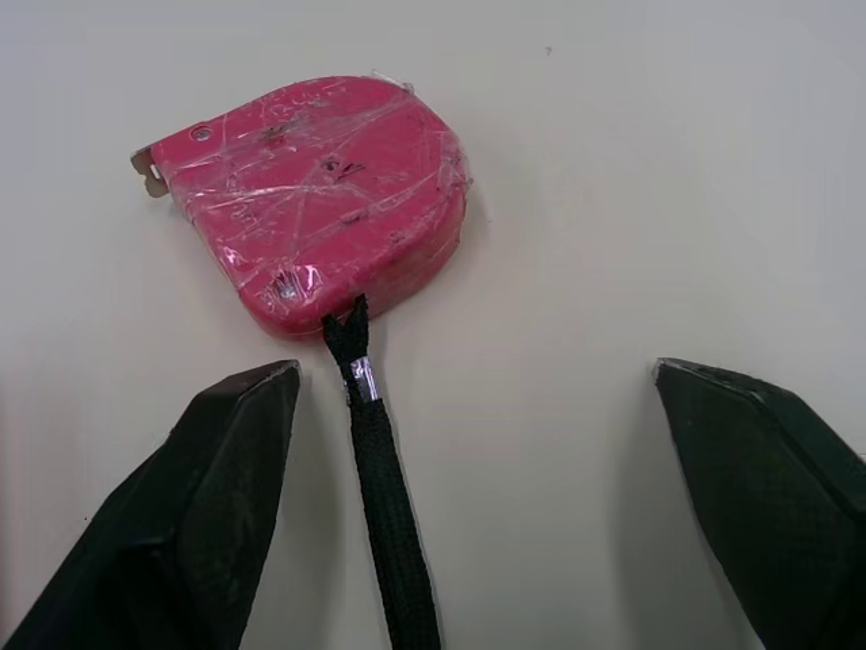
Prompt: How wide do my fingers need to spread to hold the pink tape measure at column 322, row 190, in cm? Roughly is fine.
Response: approximately 6 centimeters

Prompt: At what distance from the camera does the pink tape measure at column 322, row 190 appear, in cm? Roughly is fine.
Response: approximately 11 centimeters

